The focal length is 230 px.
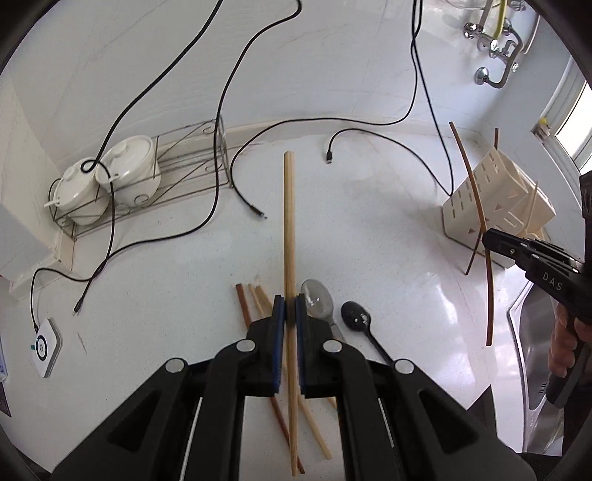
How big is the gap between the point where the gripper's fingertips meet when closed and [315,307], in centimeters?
13.0

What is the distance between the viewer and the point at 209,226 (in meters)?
0.298

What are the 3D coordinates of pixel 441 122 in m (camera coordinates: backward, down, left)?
(-0.470, -0.360, -0.424)

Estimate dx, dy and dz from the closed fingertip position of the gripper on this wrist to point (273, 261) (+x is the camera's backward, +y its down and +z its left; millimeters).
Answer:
(-154, -19, 24)

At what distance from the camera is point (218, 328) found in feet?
0.790

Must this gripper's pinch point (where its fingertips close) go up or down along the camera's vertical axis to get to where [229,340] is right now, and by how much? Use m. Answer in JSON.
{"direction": "down", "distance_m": 0.069}

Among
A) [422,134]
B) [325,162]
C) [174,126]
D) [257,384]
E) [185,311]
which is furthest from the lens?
[422,134]

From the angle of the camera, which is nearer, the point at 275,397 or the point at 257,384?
the point at 257,384

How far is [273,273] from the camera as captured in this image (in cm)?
27.7

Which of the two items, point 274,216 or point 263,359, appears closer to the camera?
point 263,359

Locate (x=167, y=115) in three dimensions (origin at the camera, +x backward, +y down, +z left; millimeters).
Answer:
(-271, -208, 196)

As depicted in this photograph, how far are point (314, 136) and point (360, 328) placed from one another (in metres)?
0.354

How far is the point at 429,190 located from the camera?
1.250 ft

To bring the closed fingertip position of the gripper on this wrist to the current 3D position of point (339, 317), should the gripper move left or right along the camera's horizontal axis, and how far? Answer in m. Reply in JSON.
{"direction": "right", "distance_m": 0.056}

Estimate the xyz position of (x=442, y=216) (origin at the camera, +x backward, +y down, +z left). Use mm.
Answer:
(-355, -60, -279)

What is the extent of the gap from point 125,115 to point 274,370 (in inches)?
15.20

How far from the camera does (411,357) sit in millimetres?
242

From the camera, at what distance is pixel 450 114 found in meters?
0.440

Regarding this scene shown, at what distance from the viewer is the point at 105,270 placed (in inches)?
9.78

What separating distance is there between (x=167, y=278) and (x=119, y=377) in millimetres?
154

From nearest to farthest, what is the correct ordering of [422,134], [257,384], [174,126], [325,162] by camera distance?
[257,384], [174,126], [325,162], [422,134]

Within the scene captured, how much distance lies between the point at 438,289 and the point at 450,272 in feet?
0.152

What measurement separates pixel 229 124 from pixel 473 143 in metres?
0.794

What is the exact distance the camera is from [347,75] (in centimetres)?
30.8

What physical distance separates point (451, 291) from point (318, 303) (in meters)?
0.223

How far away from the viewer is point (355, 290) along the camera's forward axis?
0.278 m
